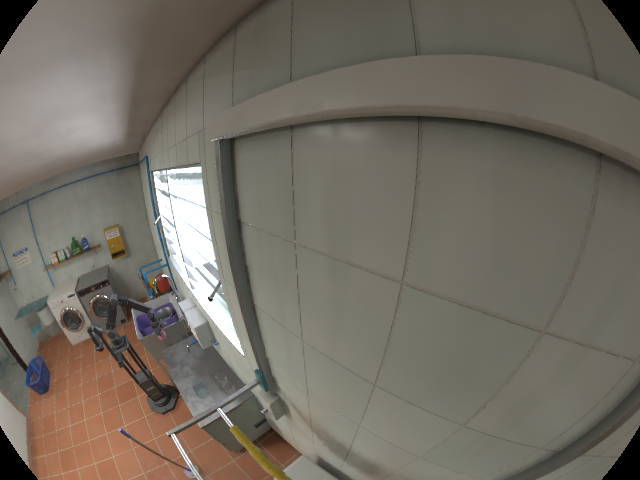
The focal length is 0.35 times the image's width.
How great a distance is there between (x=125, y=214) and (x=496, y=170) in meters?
4.179

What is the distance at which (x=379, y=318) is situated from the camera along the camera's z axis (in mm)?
313

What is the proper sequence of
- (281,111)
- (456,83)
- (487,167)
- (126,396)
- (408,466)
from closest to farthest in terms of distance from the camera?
(456,83) < (487,167) < (281,111) < (408,466) < (126,396)

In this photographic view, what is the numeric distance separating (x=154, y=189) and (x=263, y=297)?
1.916m

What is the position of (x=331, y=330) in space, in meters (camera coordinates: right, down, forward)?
(0.022, 0.173, 0.402)

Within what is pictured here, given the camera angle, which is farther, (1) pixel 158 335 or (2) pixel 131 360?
(2) pixel 131 360

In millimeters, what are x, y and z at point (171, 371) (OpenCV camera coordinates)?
(-1170, 1036, 1268)

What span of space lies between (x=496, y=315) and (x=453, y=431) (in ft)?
0.960

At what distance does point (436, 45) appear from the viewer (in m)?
0.147

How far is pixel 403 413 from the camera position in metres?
0.336

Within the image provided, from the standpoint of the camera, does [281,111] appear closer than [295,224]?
Yes

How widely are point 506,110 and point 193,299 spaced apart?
5.994ft

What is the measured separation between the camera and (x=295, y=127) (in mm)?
312

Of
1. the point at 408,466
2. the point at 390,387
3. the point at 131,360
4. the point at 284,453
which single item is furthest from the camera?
the point at 131,360

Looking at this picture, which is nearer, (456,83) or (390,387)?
(456,83)

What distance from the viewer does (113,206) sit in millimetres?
2448

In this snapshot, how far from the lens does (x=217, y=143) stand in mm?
436

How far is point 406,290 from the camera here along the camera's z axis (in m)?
0.270

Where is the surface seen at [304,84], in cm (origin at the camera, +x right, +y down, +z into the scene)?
(-1.8, -18.2, 21.7)

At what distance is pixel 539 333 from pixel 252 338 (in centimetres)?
72.4

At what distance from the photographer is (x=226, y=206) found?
1.612ft

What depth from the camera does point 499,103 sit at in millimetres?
105

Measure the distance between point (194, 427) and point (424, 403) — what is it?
228.9 cm
